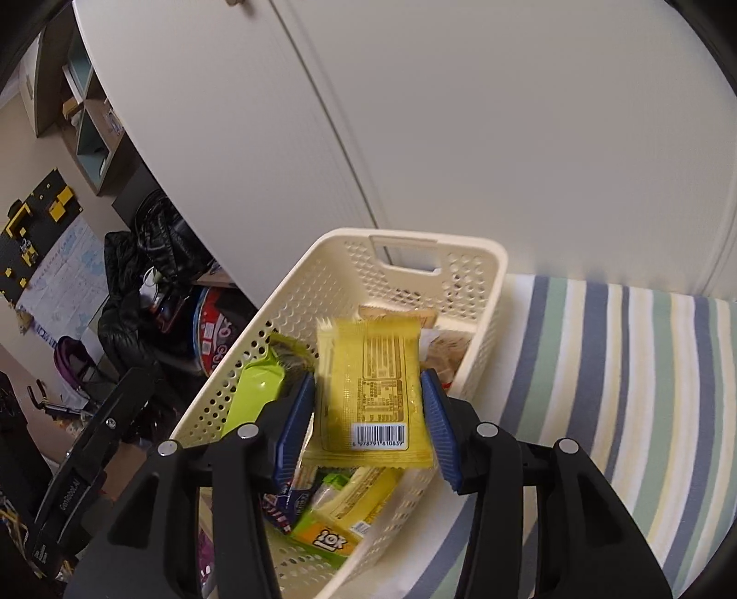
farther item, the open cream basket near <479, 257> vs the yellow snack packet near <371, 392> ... the open cream basket
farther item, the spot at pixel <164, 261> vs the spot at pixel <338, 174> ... the spot at pixel <164, 261>
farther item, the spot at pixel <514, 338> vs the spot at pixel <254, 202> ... the spot at pixel <254, 202>
